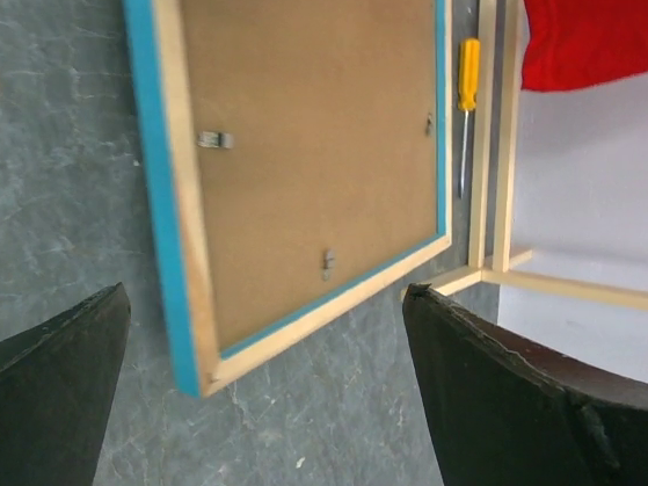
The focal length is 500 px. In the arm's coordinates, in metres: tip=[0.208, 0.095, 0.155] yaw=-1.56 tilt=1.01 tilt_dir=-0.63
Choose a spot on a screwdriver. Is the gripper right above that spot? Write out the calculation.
Screwdriver: at (472, 44)
Going straight down, the gripper lands at: (65, 241)
Offset right in the picture: about 0.401 m
Offset up in the picture: about 0.158 m
Picture right, in the arm's axes = (cos(yaw), sin(yaw)) = (cos(-1.56), sin(-1.56)) = (0.011, -1.000)
Picture up, in the arm's axes = (-sin(yaw), cos(yaw)) = (1.000, 0.011)
Move = offset right * picture right + offset up * picture up = 0.401 * (0.011, -1.000) + 0.158 * (1.000, 0.011) = (0.162, -0.399) m
Target = tip + move = (0.208, 0.095) + (0.162, -0.399) = (0.370, -0.304) m
Length of the move = sqrt(0.162^2 + (-0.399)^2) = 0.431 m
Lined up (within 0.02 m)? 0.431 >= 0.02, so no
